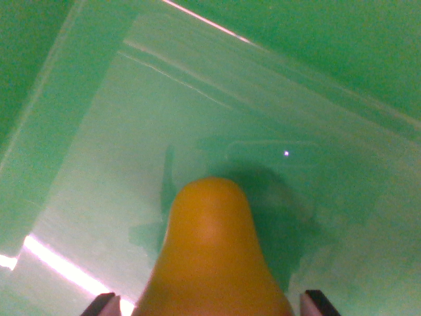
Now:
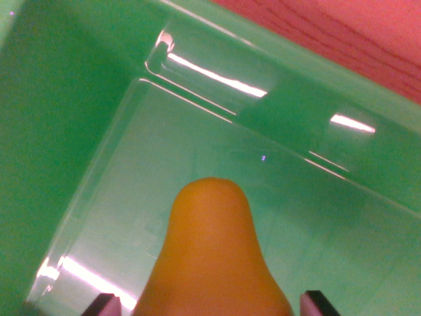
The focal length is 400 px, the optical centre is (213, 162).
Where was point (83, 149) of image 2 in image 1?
[5, 83]
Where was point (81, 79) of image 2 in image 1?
out of view
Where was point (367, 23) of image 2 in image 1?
out of view
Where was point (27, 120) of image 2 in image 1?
out of view
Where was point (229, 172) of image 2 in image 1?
[254, 129]
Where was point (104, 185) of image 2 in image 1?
[46, 150]
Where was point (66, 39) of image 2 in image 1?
out of view
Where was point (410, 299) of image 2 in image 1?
out of view
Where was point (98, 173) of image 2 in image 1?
[36, 130]
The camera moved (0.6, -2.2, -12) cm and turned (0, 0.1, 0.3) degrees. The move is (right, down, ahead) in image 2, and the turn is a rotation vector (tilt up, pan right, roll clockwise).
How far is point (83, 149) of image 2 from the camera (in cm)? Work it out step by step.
Same point in image 1: (5, 83)
Lens distortion: small
With the camera's turn undone = (5, 83) rotated by (0, -0.1, -0.3) degrees = (4, 84)
Disparity in x = 4 − 83 = -79 px
Pixels from centre = 4 − 213 = -209 px
Depth = (focal length × move right − pixels from centre × move ahead) / disparity = (400 × 0.6 − (-209) × (-12)) / (-79) = (240 − 2508) / (-79) = -2268 / (-79) = 28.7 cm
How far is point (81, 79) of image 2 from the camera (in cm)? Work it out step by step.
Same point in image 1: out of view, so can't triangulate
Depth ≈ 24.4 cm
